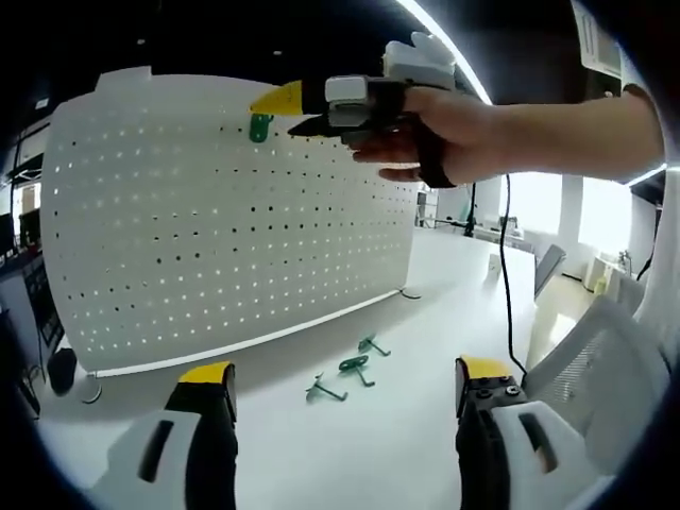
(1) Range to the point at (367,217), in centimetres? Round it. Just the number.
Solution: 42
(2) What distance is the point at (302,251) from the camera at, in centimetres? Round it. Just the number.
Solution: 34
(3) Can you tell how far the point at (227,153) is from the camera, in centimetres? Round it. Just the number.
Solution: 23
(4) In the actual world, the point at (478,222) is how far from the point at (222,293), in centimetres? Round it. Just the number.
Solution: 479
(5) The point at (226,136) is how far from the camera, in centimetres? Round it. Just the number.
Solution: 22
(6) Please report the distance between the lens and the point at (222,293). (Unit: centimetres) Round it. Just the number.
Solution: 27
